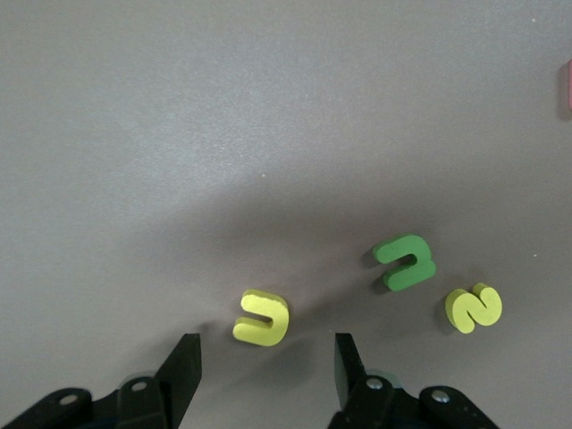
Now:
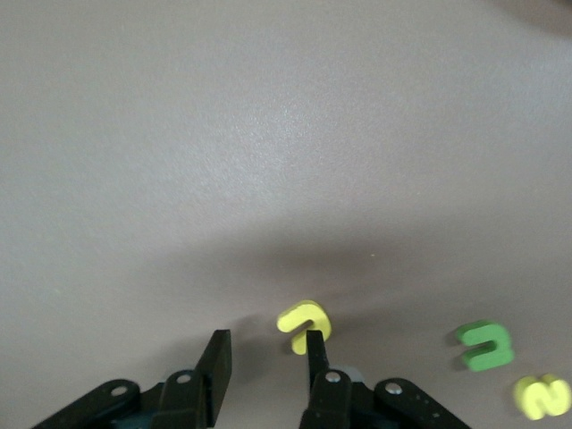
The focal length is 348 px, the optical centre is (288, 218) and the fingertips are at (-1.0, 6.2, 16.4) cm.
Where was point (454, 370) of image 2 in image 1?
[377, 294]
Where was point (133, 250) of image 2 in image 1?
out of view
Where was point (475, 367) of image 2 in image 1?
[396, 286]
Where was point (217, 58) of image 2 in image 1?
out of view
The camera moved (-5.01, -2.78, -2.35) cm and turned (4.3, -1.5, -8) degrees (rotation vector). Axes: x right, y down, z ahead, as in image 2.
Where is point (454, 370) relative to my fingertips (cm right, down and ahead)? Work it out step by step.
Match in image 1: (377, 294)
Lens distortion: small
Without the rotation = (377, 294) rotated by (-4.3, 1.5, 8) degrees = (375, 335)
Shift in x = 375 − 454 = -79 px
Pixels from centre = 375 − 288 = 87 px
Depth = (focal length × move right − pixels from centre × move ahead) / shift = (348 × (-5.01) − 87 × (-2.35)) / (-79) = (-1743.48 − (-204.45)) / (-79) = -1539.03 / (-79) = 19.5 cm
Right of the camera = (x − centre x) × depth / focal length = (454 − 288) × 19.5 / 348 = 9.3 cm
Down from the camera = (y − centre y) × depth / focal length = (370 − 218) × 19.5 / 348 = 8.5 cm
Offset = (right, down, depth) − fingertips = (9.3, 8.5, 19.5) − (-1.0, 6.2, 16.4) = (10.3, 2.3, 3.1) cm
Between the fingers? no
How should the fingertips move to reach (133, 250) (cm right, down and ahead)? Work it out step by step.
Match in image 1: out of view, so can't triangulate
Estimated depth ≈ 18.4 cm
Right of the camera = (x − centre x) × depth / focal length = (133 − 288) × 18.4 / 348 = -8.2 cm
Down from the camera = (y − centre y) × depth / focal length = (250 − 218) × 18.4 / 348 = 1.7 cm
Offset = (right, down, depth) − fingertips = (-8.2, 1.7, 18.4) − (-1.0, 6.2, 16.4) = (-7.2, -4.5, 2.0) cm
Between the fingers? no
